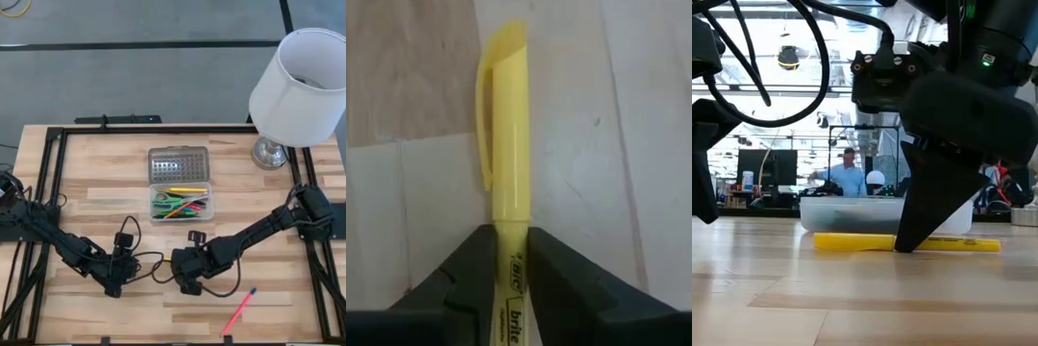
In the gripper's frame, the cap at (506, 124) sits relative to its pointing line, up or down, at 36 mm up.
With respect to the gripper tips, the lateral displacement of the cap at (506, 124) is 2 mm left.
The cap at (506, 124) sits 98 mm from the camera.
